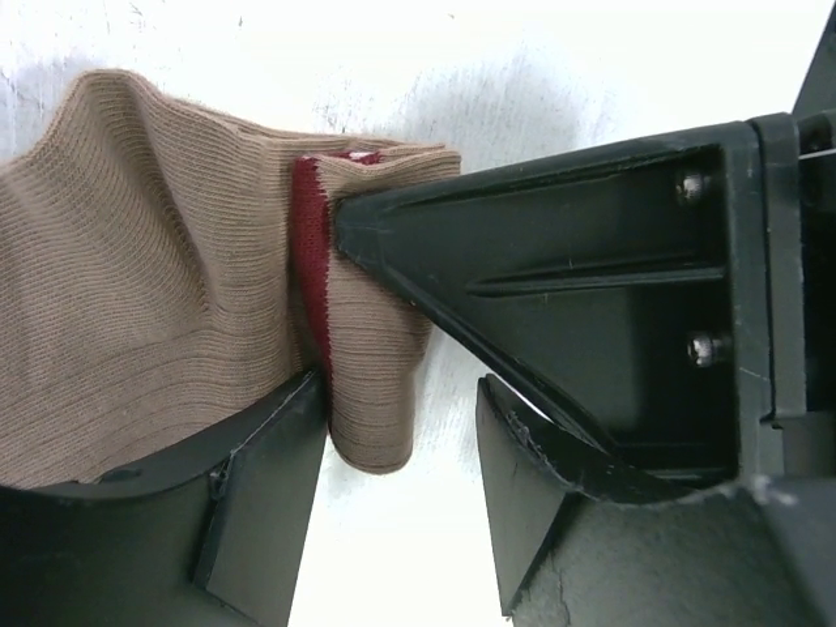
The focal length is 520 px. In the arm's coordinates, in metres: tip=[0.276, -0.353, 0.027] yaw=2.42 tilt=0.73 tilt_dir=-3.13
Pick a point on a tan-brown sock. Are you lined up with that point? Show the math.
Tan-brown sock: pixel (156, 301)
Where the gripper would land if it went straight down: (398, 378)
Offset right in the picture ~ -0.057 m
Offset up in the picture ~ 0.035 m
Picture right, in the arm's axes = (cos(yaw), sin(yaw)) = (cos(2.42), sin(2.42)) = (-0.751, 0.661)
Picture up, in the arm's axes = (-sin(yaw), cos(yaw)) = (-0.661, -0.751)
Move = offset right * picture right + offset up * picture up = -0.057 * (-0.751, 0.661) + 0.035 * (-0.661, -0.751) = (0.020, -0.064) m
Target = tip + move = (0.276, -0.353) + (0.020, -0.064) = (0.296, -0.417) m
Distance to move = sqrt(0.020**2 + (-0.064)**2) = 0.067 m
Lined up (within 0.02 m)? 0.067 >= 0.02, so no
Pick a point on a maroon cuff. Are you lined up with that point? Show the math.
Maroon cuff: pixel (308, 250)
Where the gripper would land if it went straight down: (398, 378)
Offset right in the picture ~ -0.024 m
Offset up in the picture ~ 0.042 m
Picture right, in the arm's axes = (cos(yaw), sin(yaw)) = (cos(2.42), sin(2.42)) = (-0.751, 0.661)
Picture up, in the arm's axes = (-sin(yaw), cos(yaw)) = (-0.661, -0.751)
Move = offset right * picture right + offset up * picture up = -0.024 * (-0.751, 0.661) + 0.042 * (-0.661, -0.751) = (-0.010, -0.047) m
Target = tip + move = (0.276, -0.353) + (-0.010, -0.047) = (0.266, -0.400) m
Distance to move = sqrt((-0.010)**2 + (-0.047)**2) = 0.048 m
Lined up (within 0.02 m)? 0.048 >= 0.02, so no
